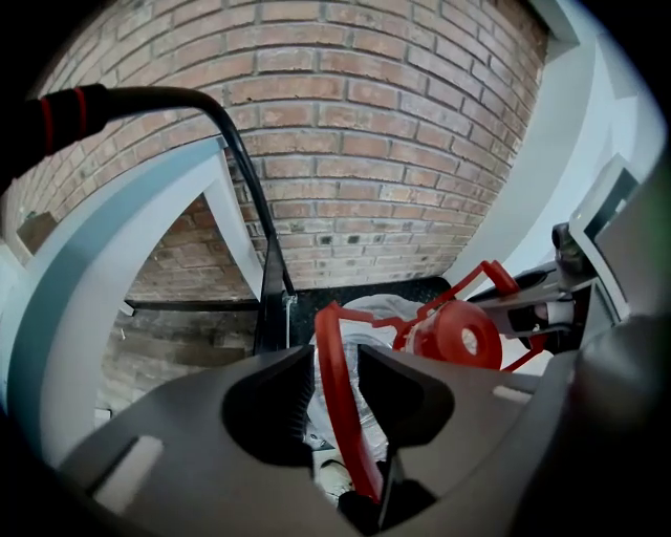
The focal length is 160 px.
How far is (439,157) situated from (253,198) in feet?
1.513

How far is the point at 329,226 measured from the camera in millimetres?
444

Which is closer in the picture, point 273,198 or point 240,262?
point 273,198

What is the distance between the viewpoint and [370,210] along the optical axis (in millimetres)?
423

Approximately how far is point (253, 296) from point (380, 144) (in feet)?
2.339

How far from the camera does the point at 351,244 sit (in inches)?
20.23

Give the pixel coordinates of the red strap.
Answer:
(339, 379)

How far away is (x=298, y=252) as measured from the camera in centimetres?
50.2

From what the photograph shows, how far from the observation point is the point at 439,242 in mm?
572

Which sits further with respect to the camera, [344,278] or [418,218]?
[344,278]

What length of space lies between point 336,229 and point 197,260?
49.0 cm

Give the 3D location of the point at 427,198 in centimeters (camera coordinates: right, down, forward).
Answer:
(27.7, -20.8, 41.2)

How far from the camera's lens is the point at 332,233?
1.532 feet

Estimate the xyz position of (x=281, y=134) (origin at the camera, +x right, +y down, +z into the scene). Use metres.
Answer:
(-0.106, -0.267, 0.251)

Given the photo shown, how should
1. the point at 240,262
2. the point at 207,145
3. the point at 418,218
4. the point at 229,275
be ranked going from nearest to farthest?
the point at 207,145 < the point at 240,262 < the point at 418,218 < the point at 229,275

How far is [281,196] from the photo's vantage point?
35.4 centimetres

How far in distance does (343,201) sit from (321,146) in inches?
5.78

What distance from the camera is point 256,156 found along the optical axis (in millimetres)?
273
